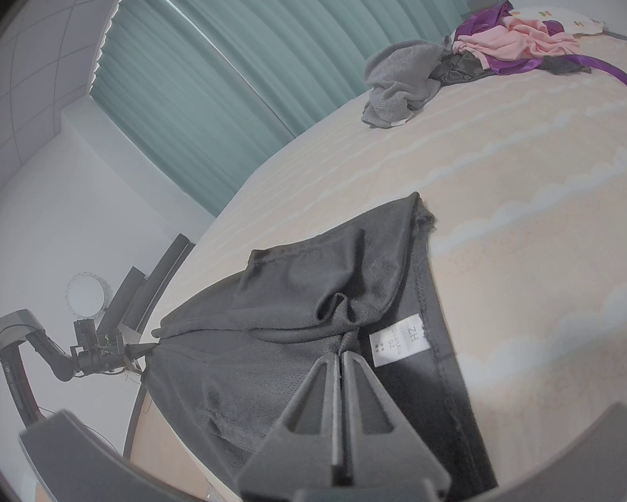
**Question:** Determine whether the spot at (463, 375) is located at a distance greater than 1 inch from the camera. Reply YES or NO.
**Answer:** YES

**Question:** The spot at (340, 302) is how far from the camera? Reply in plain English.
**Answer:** By my estimate, the spot at (340, 302) is 4.6 inches from the camera.

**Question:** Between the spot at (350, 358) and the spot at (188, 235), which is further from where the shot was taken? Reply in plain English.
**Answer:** Ranking the spot at (188, 235) and the spot at (350, 358) by depth, the farther comes out as the spot at (188, 235).

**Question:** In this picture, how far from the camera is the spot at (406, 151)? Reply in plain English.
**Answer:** The spot at (406, 151) appears at a camera distance of 8.0 inches.

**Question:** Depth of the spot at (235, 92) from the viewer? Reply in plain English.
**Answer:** The camera is separated from the spot at (235, 92) by 52.4 inches.

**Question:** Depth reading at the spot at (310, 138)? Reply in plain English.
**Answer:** By my estimate, the spot at (310, 138) is 29.9 inches from the camera.

